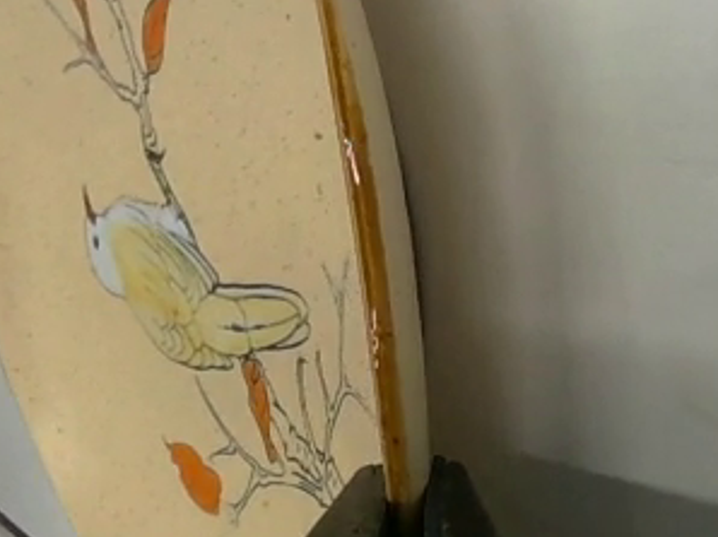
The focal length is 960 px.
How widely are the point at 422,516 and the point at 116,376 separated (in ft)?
0.431

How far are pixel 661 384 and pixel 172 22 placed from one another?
0.120 meters

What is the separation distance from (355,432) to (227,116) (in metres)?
0.063

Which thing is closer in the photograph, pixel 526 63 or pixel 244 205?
pixel 526 63

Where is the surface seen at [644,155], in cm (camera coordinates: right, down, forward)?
(3.6, -1.4, 11.9)

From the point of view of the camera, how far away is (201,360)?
0.206 m

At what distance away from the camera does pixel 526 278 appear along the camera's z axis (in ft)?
0.461

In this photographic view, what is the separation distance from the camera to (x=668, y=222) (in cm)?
11.7

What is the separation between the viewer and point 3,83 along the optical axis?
255mm

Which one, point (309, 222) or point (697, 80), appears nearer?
point (697, 80)

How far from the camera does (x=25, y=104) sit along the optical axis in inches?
9.79

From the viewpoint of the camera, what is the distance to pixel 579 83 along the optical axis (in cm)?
12.6

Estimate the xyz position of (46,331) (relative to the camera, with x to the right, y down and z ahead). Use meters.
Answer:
(-0.084, 0.017, 0.265)

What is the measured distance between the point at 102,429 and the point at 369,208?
146mm

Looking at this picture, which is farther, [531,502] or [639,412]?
[531,502]

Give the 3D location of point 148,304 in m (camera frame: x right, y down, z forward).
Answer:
(-0.047, 0.009, 0.221)

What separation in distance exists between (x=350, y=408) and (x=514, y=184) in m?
0.051

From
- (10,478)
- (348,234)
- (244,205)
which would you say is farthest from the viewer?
(10,478)

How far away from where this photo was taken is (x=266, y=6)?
16.8cm

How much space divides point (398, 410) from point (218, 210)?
0.075 meters

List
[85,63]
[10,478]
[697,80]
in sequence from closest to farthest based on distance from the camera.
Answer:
1. [697,80]
2. [85,63]
3. [10,478]

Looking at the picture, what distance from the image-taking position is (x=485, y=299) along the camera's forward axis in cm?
14.9

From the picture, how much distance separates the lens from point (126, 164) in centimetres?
21.7
